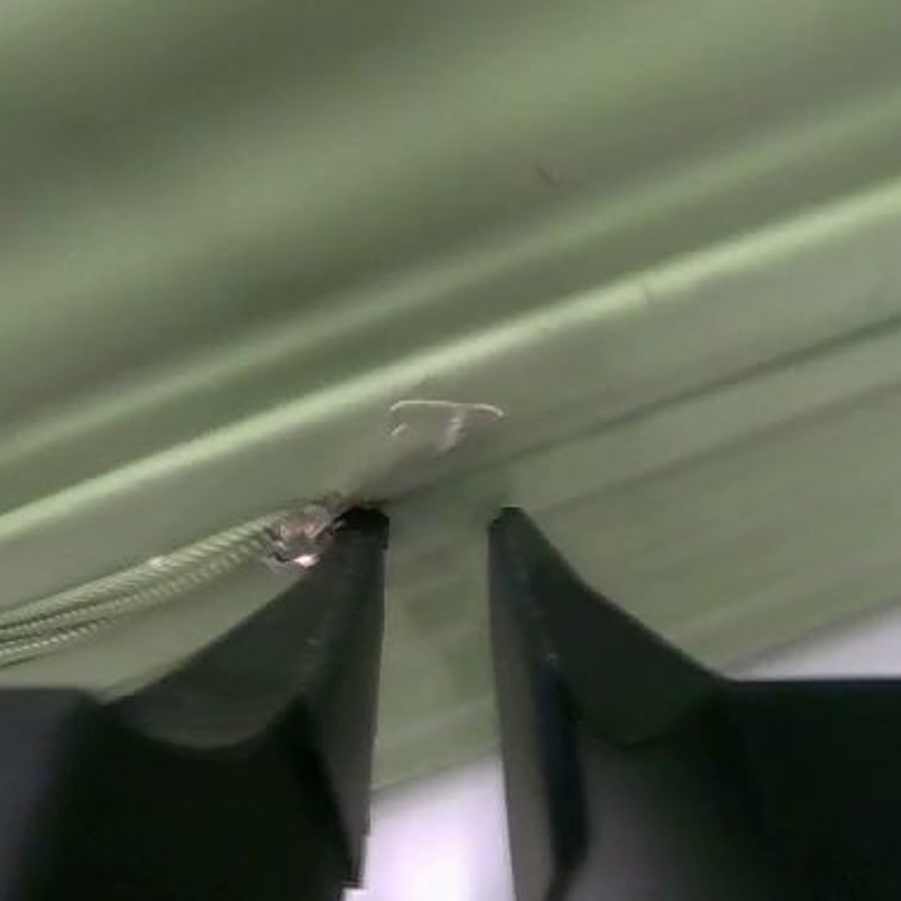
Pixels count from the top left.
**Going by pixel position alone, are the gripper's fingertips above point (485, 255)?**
No.

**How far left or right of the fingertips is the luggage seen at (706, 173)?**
Right: 0.037 m.

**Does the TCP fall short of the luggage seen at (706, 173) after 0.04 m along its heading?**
No.

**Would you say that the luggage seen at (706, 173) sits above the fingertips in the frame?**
Yes.

